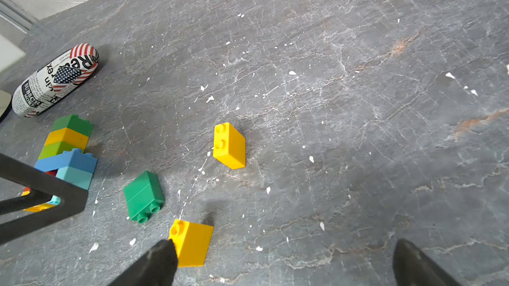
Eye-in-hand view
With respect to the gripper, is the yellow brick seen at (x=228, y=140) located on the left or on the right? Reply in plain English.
To line up with the yellow brick seen at (x=228, y=140), the gripper must shift left.
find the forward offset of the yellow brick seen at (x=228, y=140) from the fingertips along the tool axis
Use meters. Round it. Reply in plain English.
Measured along the approach axis, the fingertips are short of the yellow brick seen at (x=228, y=140) by 0.13 meters.
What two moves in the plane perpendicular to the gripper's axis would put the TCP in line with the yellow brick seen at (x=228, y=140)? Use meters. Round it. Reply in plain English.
The sideways and vertical offset from the gripper's axis to the yellow brick seen at (x=228, y=140) is 0.06 meters left and 0.03 meters down.
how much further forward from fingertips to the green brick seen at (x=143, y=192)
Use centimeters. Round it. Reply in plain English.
For the fingertips to be even with the green brick seen at (x=143, y=192), the arm must advance 13 centimeters.
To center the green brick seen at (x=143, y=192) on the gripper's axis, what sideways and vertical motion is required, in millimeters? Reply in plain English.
To center the green brick seen at (x=143, y=192) on the tool axis, the gripper moves 156 millimeters left and 92 millimeters down.
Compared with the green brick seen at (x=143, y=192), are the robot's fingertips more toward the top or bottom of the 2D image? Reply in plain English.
The robot's fingertips are nearer the bottom of the 2D image than the green brick seen at (x=143, y=192).
